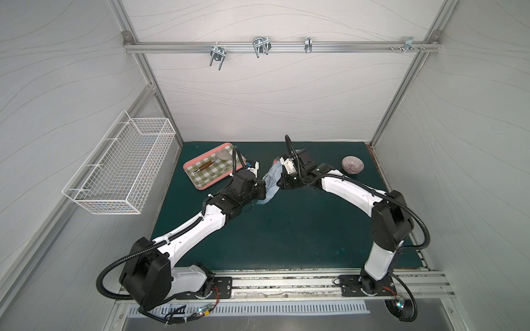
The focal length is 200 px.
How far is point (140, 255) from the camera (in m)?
0.418
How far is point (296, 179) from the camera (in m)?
0.754
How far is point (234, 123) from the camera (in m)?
1.154
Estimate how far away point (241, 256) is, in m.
0.827
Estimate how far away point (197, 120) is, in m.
1.140
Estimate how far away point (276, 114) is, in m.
1.143
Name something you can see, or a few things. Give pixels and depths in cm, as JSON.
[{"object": "white wire basket", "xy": [136, 149], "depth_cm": 77.0}, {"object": "wooden handled spatula", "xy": [223, 154], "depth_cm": 115.7}, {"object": "striped ceramic bowl", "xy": [352, 165], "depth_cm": 111.6}]
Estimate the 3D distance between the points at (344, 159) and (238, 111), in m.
0.641
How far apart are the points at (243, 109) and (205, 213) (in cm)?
69.7
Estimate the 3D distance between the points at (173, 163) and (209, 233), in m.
0.778
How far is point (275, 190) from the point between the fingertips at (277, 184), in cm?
2.7
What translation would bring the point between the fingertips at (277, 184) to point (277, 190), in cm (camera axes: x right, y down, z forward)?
-0.1, 2.2, -2.4
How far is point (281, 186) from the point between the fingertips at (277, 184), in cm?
9.6
